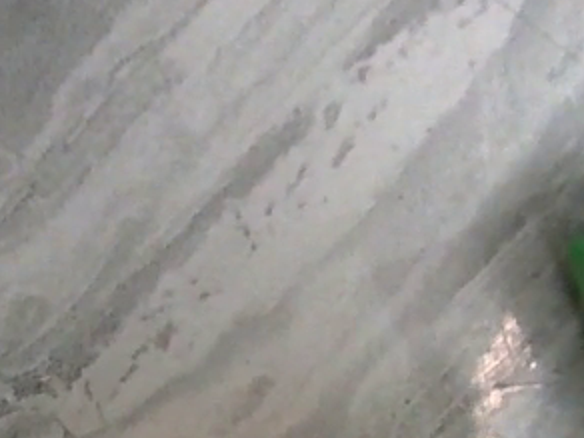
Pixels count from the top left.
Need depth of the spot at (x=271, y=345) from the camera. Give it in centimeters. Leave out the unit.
8.8
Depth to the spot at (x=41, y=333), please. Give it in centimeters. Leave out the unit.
8.4
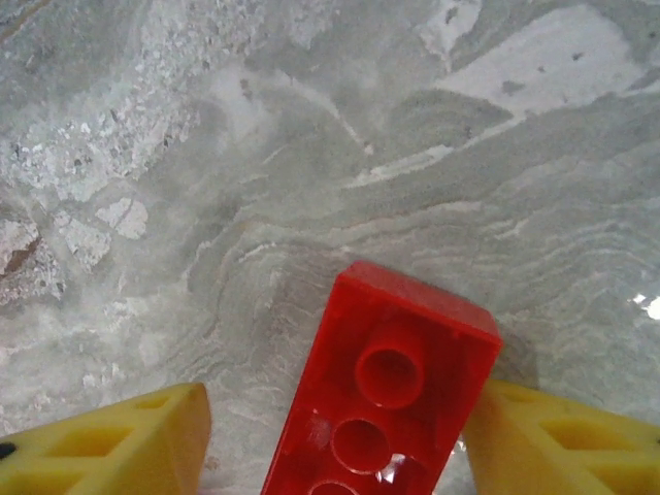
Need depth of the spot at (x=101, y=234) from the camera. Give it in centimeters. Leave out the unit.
11.6
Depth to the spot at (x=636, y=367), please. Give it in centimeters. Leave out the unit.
8.5
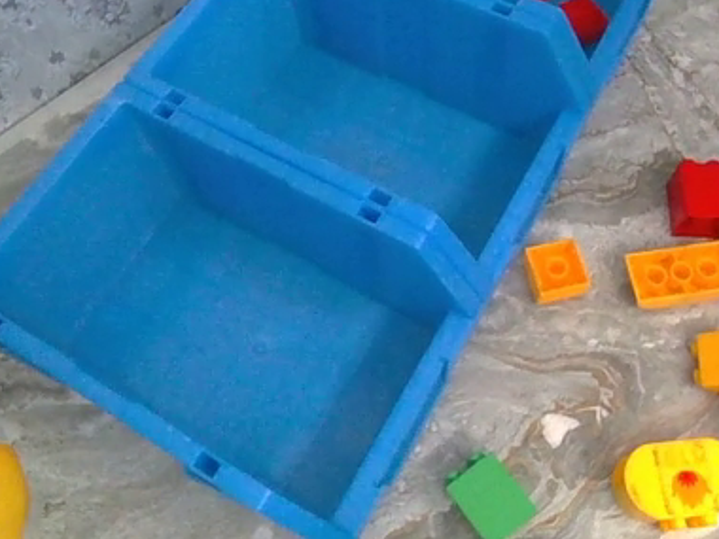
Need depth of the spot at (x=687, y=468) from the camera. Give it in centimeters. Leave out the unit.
39.5
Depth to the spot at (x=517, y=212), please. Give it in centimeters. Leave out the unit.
43.4
